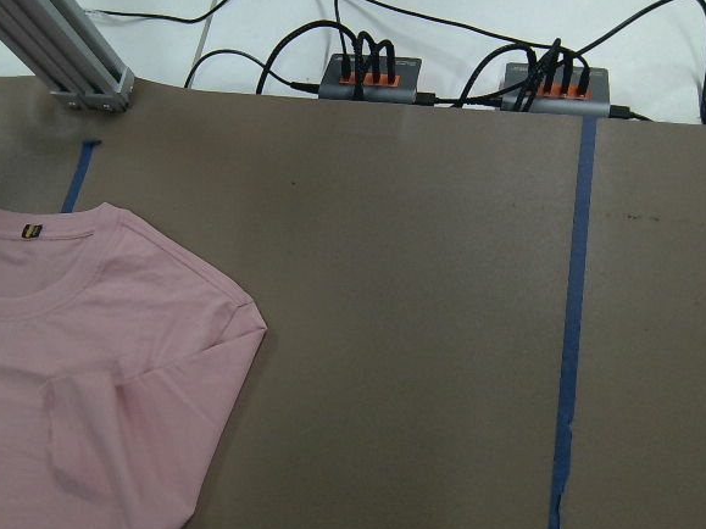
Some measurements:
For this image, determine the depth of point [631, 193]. 404 millimetres
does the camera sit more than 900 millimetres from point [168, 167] no
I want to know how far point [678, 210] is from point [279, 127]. 301 millimetres
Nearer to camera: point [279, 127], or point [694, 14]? point [279, 127]
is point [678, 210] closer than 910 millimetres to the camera yes
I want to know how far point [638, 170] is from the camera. 409 millimetres
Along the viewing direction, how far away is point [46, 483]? 390 millimetres
